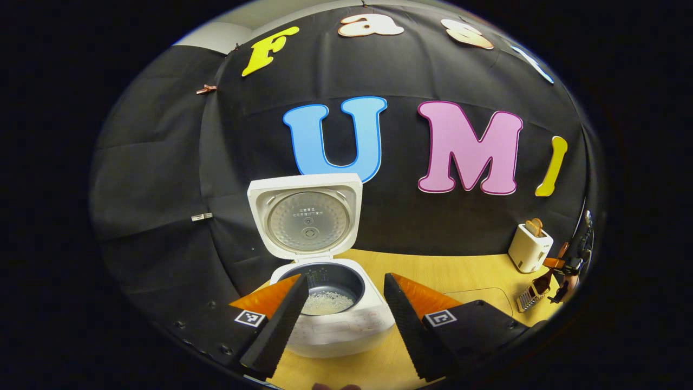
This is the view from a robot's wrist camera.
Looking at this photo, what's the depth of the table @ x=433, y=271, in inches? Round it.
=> 21 inches.
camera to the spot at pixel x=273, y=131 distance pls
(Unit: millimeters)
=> 527 millimeters.
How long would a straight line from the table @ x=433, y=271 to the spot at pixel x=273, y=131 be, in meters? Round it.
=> 0.81 meters.
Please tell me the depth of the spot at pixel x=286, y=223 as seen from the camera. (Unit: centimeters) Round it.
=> 37 centimeters.
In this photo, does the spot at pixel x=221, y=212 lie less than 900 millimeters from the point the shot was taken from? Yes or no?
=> Yes.
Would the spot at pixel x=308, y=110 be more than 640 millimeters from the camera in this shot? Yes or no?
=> No.
